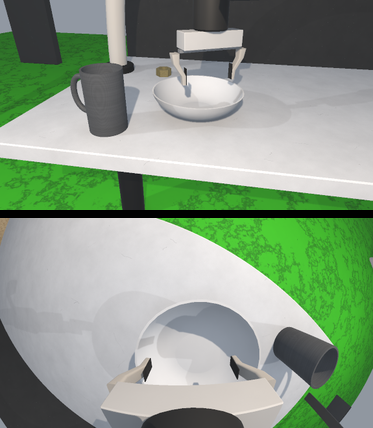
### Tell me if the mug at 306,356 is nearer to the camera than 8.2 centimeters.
No

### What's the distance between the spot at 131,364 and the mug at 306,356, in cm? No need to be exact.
~28 centimeters

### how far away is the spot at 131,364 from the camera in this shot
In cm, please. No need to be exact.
~23 centimeters

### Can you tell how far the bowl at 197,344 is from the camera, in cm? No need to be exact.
~22 centimeters

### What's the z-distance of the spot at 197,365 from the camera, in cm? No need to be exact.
~23 centimeters

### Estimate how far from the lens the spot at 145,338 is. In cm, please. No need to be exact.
~18 centimeters

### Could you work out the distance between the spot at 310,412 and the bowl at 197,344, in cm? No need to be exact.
~214 centimeters

